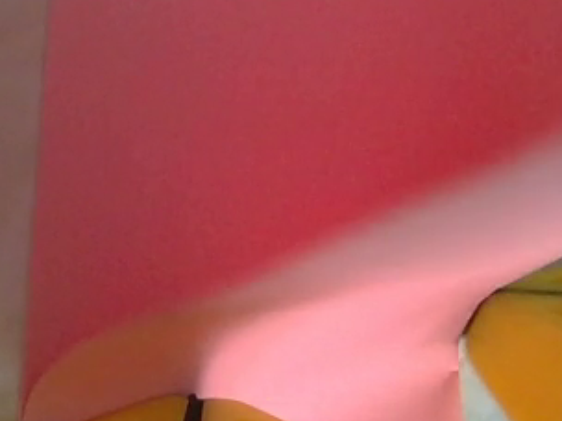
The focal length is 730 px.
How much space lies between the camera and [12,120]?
0.056 m

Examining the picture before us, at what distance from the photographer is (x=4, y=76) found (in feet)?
0.178

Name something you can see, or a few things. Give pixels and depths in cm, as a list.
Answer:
- sheet [396,54]: 9.7 cm

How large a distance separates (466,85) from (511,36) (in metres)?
0.011

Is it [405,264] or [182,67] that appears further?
[405,264]

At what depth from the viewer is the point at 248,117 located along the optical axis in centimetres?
8.5

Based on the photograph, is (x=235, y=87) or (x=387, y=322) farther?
(x=387, y=322)

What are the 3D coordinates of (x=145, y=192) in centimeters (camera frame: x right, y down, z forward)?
(-1.5, -0.2, 7.7)

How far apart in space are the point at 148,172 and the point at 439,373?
0.094 metres

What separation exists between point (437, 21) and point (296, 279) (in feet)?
0.129

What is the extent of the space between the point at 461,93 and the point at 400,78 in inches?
0.54

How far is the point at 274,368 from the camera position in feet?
0.351

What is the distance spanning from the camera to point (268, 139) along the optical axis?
0.088 metres

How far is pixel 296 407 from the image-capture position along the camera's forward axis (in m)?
0.119

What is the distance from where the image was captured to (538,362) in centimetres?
14.1

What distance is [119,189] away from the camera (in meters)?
0.073

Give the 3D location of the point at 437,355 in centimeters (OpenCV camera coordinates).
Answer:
(2.9, 2.8, 14.7)

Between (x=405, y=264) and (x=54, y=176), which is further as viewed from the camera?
(x=405, y=264)
